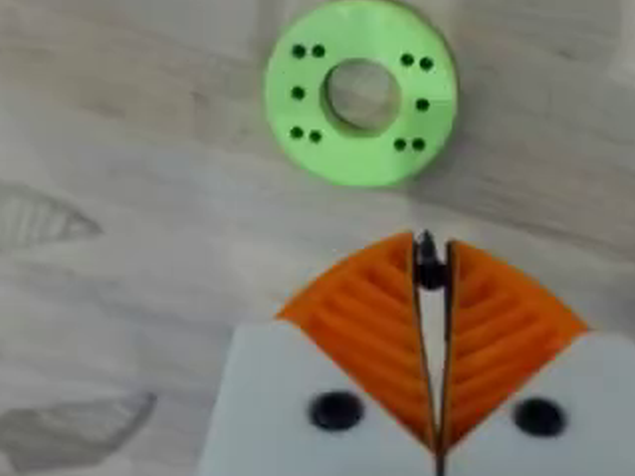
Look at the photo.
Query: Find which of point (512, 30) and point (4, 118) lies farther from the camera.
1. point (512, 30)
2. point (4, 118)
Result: 2.
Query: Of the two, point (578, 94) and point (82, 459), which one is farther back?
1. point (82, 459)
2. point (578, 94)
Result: 1.
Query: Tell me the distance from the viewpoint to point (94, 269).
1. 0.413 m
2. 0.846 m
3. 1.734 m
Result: 1.
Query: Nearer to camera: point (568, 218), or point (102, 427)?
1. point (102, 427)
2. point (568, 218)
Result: 2.
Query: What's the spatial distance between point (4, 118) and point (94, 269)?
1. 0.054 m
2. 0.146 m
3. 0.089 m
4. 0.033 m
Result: 3.
